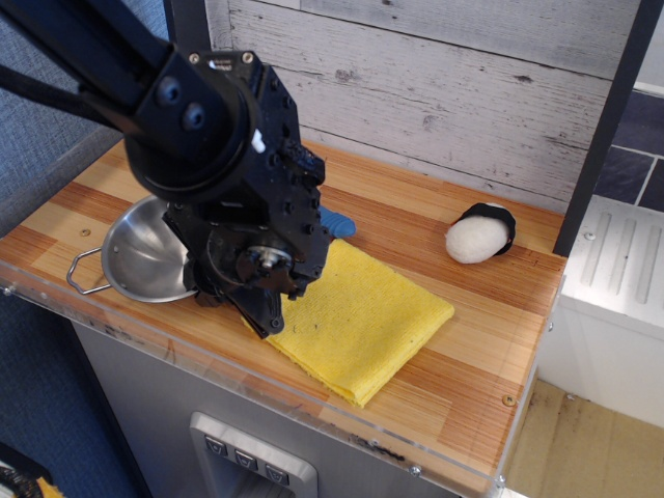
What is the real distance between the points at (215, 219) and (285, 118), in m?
0.048
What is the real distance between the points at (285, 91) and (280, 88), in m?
0.005
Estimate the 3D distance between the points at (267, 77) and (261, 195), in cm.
4.2
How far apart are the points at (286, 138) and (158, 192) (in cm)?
6.1
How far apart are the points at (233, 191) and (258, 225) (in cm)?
2.0
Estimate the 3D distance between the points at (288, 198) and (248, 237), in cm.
2.4
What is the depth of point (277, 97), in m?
0.231
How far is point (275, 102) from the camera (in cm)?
23.0
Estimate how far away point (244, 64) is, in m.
0.218
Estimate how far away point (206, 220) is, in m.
0.249
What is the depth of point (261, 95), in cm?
21.9
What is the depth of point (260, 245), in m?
0.261
